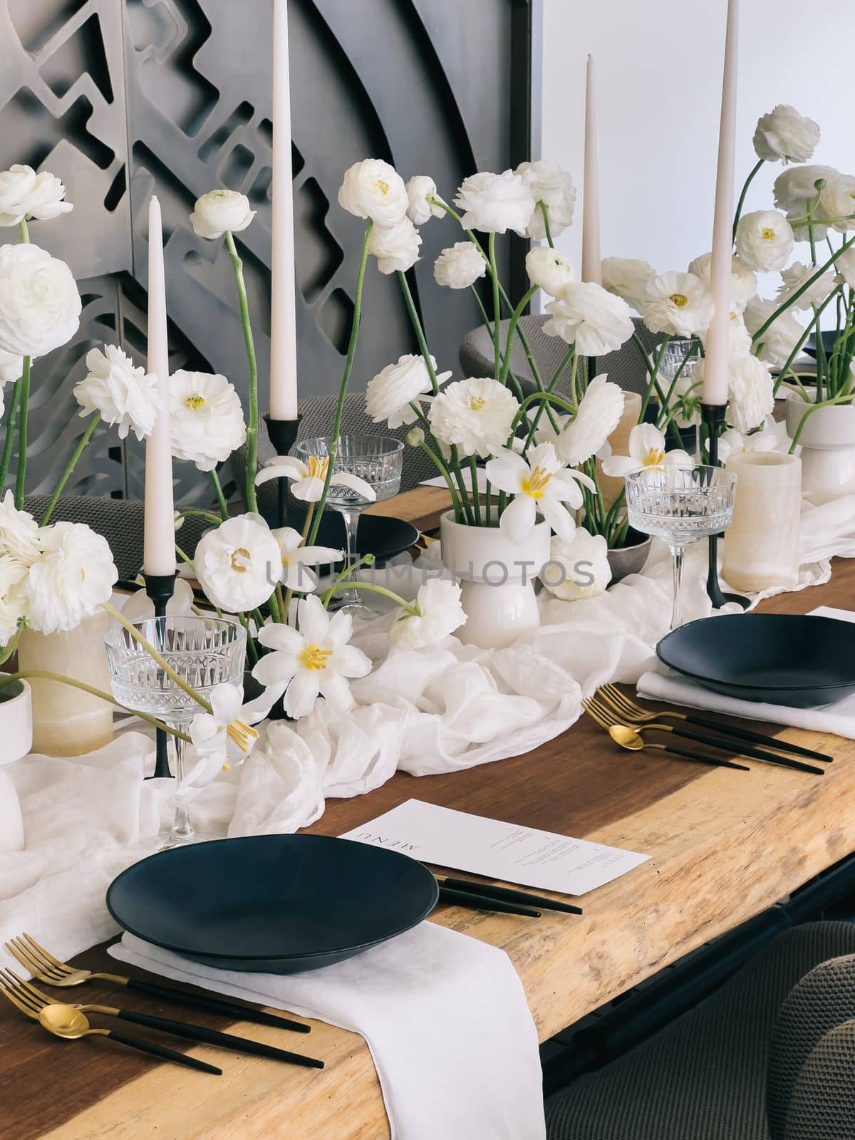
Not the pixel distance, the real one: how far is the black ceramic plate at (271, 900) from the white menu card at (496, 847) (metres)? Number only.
0.184
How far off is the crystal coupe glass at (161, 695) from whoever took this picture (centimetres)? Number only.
140.9
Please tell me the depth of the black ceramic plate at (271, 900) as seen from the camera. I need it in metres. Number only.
1.345
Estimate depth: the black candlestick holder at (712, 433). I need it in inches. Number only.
76.1
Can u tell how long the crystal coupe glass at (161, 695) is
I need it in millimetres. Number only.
156
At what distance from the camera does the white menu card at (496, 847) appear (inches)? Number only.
57.2
